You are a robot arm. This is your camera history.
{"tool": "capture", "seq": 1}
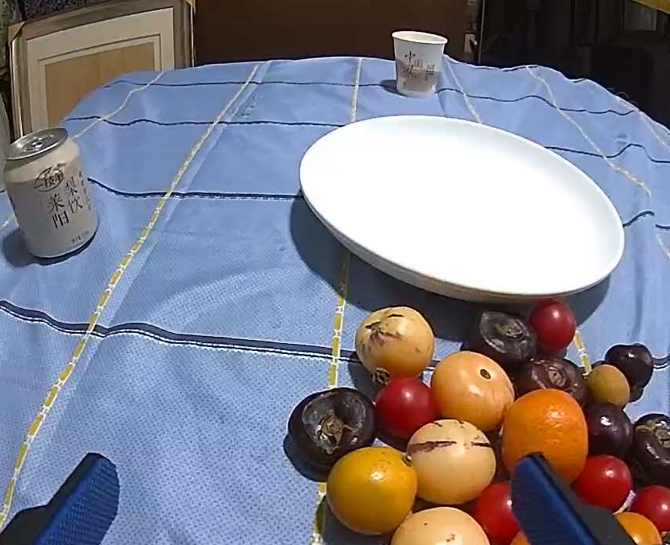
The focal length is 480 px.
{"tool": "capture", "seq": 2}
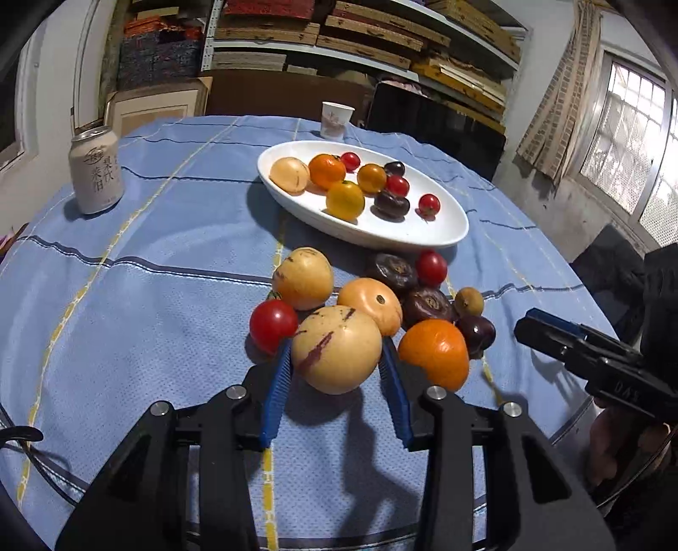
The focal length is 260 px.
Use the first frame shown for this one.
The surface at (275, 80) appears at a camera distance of 26.3 in.
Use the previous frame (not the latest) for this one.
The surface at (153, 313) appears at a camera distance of 11.4 in.
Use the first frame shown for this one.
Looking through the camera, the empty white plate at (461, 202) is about 15.3 in away.
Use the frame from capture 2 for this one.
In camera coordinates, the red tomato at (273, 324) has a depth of 5.2 in.
